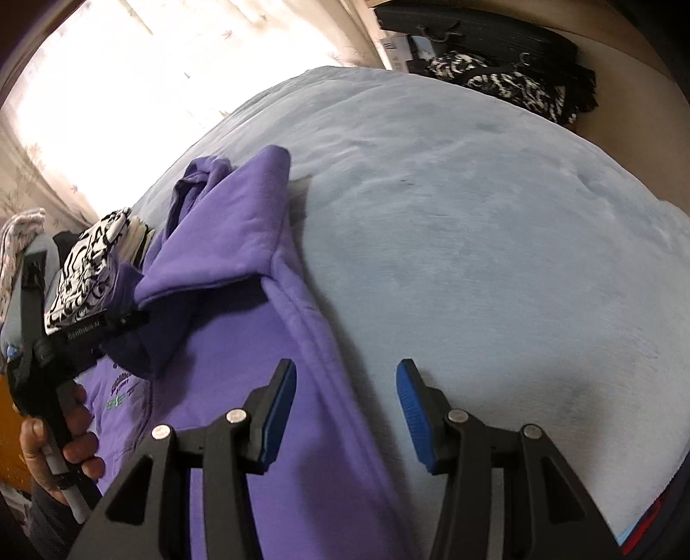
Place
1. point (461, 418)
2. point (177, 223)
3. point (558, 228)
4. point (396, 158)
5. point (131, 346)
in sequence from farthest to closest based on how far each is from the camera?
point (177, 223) > point (396, 158) > point (131, 346) > point (558, 228) > point (461, 418)

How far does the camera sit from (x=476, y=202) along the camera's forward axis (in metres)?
0.191

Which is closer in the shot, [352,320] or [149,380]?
[352,320]

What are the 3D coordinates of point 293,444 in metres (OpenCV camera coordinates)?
(-0.030, 0.083, 0.129)

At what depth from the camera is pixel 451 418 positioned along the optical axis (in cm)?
7.3

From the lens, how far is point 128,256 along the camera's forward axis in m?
0.461

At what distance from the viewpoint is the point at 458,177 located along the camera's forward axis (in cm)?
21.5

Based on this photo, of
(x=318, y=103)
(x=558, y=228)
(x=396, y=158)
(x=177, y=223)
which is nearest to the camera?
(x=558, y=228)

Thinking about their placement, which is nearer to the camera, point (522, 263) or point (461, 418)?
point (461, 418)

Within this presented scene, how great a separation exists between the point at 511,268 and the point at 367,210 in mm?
139

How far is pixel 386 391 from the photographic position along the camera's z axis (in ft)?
0.477

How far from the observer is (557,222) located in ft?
0.482

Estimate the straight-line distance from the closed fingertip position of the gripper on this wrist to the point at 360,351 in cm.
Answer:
3.7

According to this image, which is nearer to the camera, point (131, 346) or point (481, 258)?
point (481, 258)

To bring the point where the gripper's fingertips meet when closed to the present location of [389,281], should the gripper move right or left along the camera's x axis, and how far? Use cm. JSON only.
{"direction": "right", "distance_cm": 2.9}

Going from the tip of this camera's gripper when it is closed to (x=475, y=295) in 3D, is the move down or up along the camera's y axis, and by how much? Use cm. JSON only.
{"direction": "up", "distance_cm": 3.7}

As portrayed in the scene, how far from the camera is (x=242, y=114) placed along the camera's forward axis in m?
0.796

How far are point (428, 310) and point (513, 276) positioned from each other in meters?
0.062

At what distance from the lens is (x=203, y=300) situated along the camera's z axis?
0.250 metres

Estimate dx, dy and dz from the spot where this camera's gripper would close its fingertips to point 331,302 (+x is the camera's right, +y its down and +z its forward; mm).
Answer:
(-12, -32, 65)

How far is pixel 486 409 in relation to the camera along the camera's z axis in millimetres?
113

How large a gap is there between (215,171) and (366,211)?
0.326m

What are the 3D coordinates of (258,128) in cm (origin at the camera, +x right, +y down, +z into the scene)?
(-23.1, -44.1, 56.4)

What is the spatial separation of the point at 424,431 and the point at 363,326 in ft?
0.340

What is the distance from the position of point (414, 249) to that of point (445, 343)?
0.078m

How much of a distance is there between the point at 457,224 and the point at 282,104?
2.363 feet

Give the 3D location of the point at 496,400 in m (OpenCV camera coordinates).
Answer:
(0.078, 0.054, 0.113)
